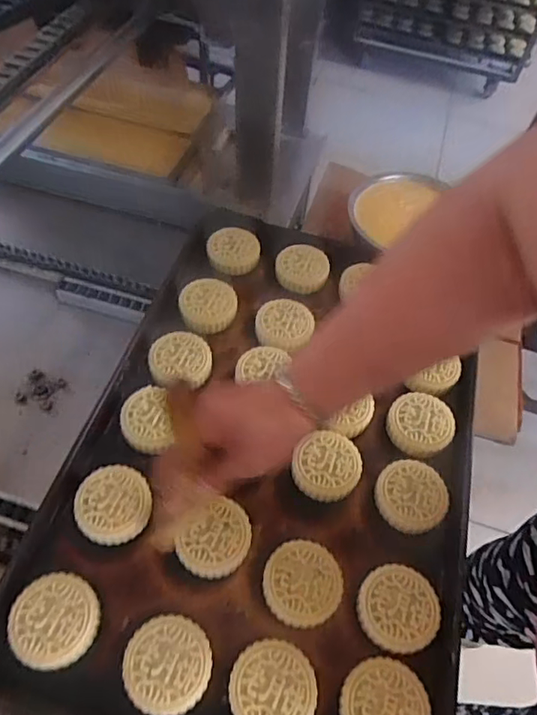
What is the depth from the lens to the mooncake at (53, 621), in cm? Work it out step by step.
Edges: (53, 572), (53, 671)
Real size parallel to the image plane ≈ 8.5 cm
Size in pixels = 671 - 572 = 99 px
Focal length ≈ 520 px
Distance = focal length · real size / size in pixels = 520 · 8.5 / 99 = 44.6 cm
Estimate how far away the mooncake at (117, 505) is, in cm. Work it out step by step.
Edges: (111, 465), (111, 546)
Real size parallel to the image plane ≈ 8.0 cm
Size in pixels = 546 - 465 = 81 px
Distance = focal length · real size / size in pixels = 520 · 8.0 / 81 = 51.4 cm
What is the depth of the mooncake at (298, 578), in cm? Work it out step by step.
Edges: (301, 539), (302, 629)
Real size parallel to the image plane ≈ 8.3 cm
Size in pixels = √((302 - 301)² + (629 - 539)²) = 90 px
Distance = focal length · real size / size in pixels = 520 · 8.3 / 90 = 48.0 cm
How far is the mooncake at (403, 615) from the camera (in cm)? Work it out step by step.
Edges: (401, 564), (401, 655)
Real size parallel to the image plane ≈ 8.2 cm
Size in pixels = 655 - 564 = 91 px
Distance = focal length · real size / size in pixels = 520 · 8.2 / 91 = 46.9 cm
